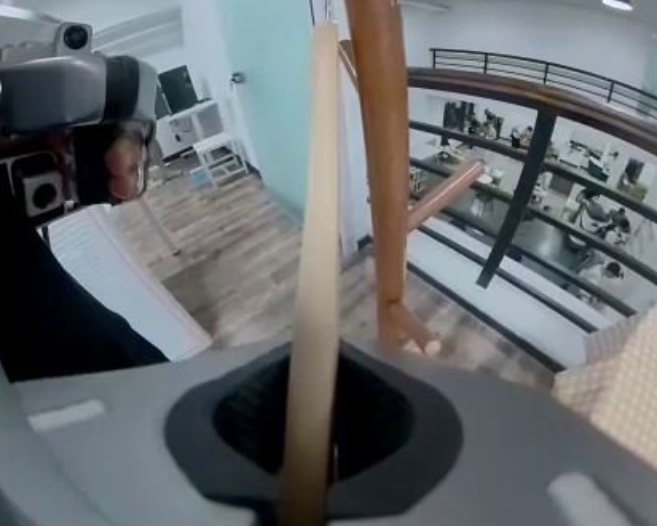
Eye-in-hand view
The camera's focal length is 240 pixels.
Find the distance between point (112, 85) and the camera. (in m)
0.05 m
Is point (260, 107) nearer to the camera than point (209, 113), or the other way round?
Point (260, 107)
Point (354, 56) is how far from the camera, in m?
0.11 m
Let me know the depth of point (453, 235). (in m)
1.40 m
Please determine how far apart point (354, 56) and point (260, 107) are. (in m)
1.48 m
